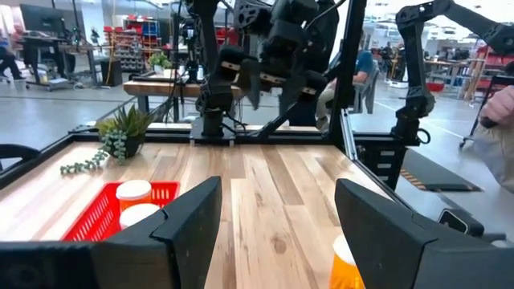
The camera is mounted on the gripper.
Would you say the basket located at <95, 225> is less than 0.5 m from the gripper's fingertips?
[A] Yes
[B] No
A
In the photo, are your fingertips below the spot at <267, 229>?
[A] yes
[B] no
B
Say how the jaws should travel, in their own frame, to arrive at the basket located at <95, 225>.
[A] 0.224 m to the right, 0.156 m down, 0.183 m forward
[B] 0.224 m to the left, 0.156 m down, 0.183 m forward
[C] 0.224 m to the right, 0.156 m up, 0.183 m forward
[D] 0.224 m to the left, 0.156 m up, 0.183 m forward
B
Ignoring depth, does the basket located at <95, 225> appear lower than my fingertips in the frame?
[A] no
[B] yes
B
